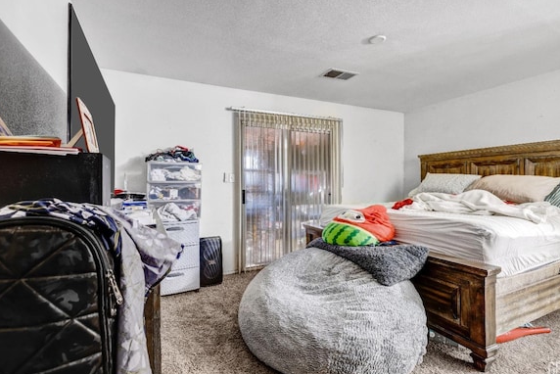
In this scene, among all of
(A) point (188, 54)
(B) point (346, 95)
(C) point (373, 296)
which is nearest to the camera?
(C) point (373, 296)

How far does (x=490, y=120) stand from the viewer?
11.6 ft

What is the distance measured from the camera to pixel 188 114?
321 cm

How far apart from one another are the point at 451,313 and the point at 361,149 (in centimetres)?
289

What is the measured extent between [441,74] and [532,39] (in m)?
0.82

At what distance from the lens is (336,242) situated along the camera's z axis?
214 centimetres

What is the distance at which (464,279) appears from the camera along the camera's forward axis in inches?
65.9

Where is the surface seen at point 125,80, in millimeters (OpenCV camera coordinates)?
(-1608, -1107, 2912)

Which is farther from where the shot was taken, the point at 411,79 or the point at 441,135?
the point at 441,135

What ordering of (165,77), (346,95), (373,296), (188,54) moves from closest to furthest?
(373,296) → (188,54) → (165,77) → (346,95)

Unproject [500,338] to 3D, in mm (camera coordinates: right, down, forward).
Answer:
(1370, 939, 1829)

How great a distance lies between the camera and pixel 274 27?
2061mm

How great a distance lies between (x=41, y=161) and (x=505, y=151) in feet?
13.5

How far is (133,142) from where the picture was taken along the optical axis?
2.98 metres

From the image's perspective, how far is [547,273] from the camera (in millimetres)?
1976

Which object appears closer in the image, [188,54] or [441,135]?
[188,54]

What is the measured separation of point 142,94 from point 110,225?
2.92 m

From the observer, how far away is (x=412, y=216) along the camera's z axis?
2.15m

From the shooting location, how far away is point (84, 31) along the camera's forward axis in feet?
6.83

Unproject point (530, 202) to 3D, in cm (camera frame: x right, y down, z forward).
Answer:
(233, 14, 272)

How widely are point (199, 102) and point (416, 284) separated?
9.18 ft

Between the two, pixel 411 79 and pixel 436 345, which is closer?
pixel 436 345

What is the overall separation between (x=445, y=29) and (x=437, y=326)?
2077mm
